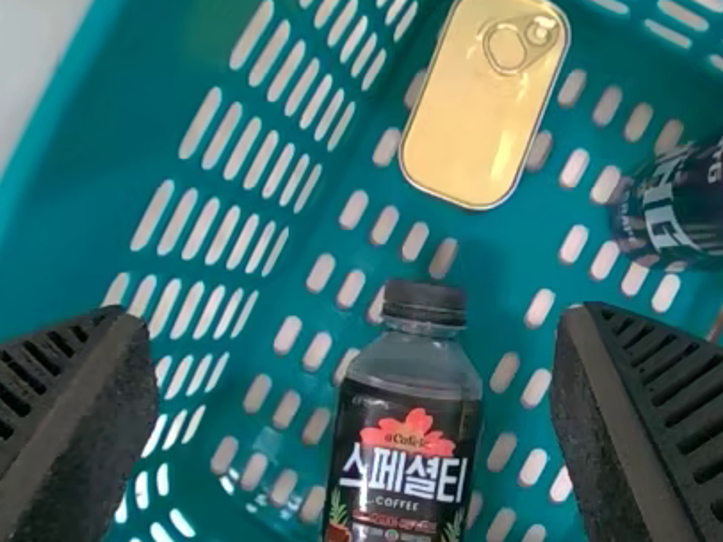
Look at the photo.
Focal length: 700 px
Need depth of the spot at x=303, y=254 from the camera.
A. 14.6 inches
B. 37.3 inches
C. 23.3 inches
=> A.
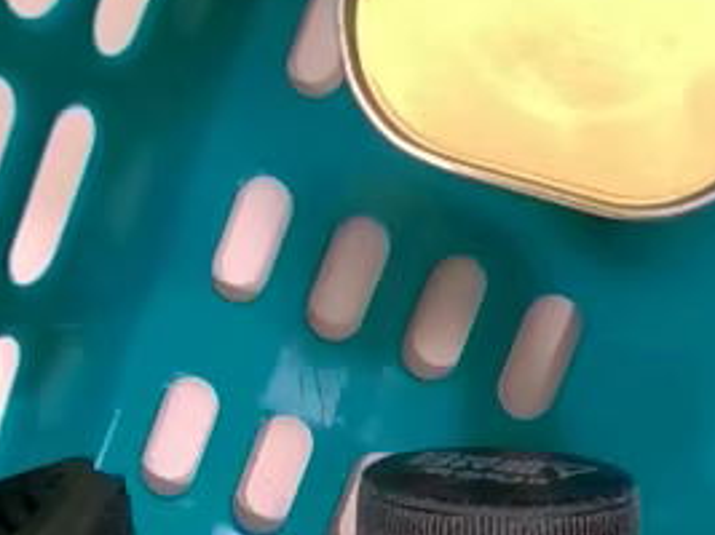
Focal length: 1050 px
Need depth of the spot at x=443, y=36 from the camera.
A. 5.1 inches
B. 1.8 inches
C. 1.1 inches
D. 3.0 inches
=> A.
